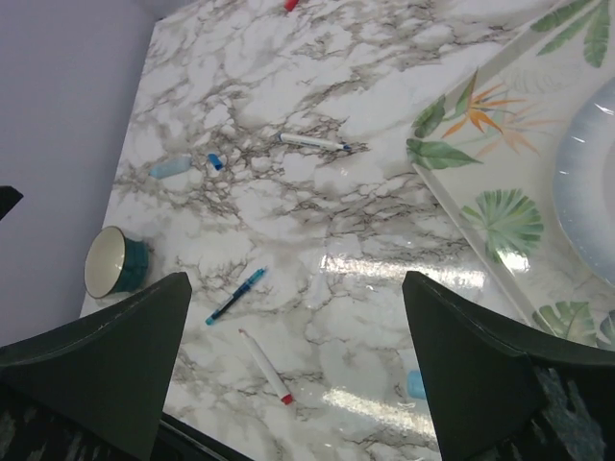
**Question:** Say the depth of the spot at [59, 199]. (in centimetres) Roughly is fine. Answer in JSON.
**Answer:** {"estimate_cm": 70}

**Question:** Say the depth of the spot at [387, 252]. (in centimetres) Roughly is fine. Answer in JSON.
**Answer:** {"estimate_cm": 40}

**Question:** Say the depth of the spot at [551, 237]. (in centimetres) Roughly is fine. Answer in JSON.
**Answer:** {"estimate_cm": 32}

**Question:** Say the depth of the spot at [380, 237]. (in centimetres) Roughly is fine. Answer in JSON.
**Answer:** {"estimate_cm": 41}

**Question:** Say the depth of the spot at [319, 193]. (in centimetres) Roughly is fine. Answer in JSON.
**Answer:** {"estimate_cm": 47}

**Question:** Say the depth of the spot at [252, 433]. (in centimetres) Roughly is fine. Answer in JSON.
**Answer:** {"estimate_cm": 44}

